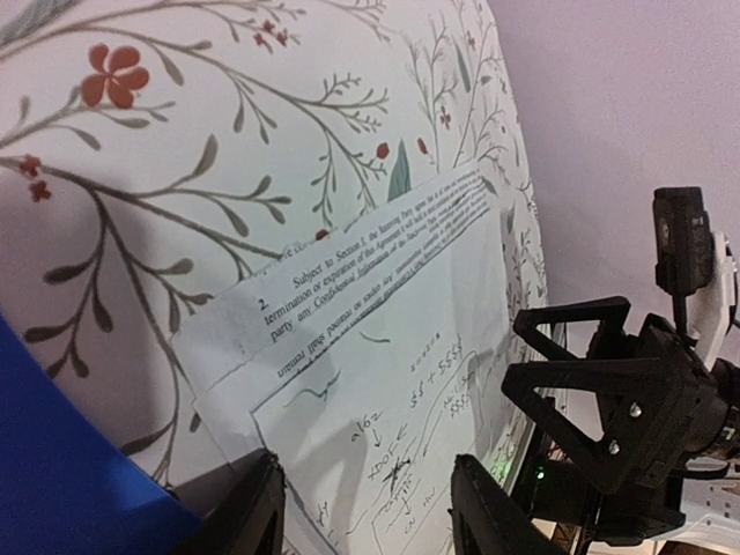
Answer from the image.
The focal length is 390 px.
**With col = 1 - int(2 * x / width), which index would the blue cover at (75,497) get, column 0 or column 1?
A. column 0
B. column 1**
B.

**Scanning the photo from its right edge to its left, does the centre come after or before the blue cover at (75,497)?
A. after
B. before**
B.

